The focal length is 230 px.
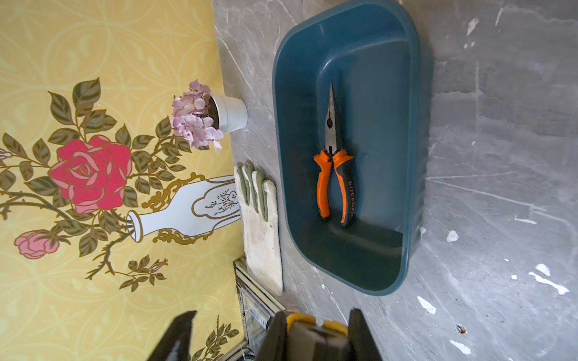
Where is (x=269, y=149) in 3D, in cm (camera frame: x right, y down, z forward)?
(-3.2, -5.0, 41.8)

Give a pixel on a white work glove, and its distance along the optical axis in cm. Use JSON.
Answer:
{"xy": [261, 226], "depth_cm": 47.8}

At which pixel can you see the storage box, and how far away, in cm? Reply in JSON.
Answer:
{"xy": [347, 269], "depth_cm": 25.9}

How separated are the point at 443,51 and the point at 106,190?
1.789ft

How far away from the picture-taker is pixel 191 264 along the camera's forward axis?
586mm

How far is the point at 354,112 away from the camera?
0.262 m

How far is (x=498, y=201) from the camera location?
0.178 metres

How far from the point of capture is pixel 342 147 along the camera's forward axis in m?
0.282

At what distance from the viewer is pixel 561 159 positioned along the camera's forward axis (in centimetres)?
14.6

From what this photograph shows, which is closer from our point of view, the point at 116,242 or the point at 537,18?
the point at 537,18

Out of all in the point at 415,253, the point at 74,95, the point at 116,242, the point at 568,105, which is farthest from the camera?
the point at 116,242

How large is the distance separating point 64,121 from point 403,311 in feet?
1.855

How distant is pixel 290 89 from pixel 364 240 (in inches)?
7.58

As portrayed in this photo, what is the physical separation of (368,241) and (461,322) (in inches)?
4.71

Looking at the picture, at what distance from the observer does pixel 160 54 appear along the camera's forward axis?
0.465 m

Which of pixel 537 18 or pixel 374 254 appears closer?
pixel 537 18

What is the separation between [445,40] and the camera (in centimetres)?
18.8

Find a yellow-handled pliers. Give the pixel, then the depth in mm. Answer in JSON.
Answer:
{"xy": [297, 318], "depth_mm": 84}

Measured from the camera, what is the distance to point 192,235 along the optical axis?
1.879 feet

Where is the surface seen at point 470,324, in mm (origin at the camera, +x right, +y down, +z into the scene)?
(184, 137, 213)
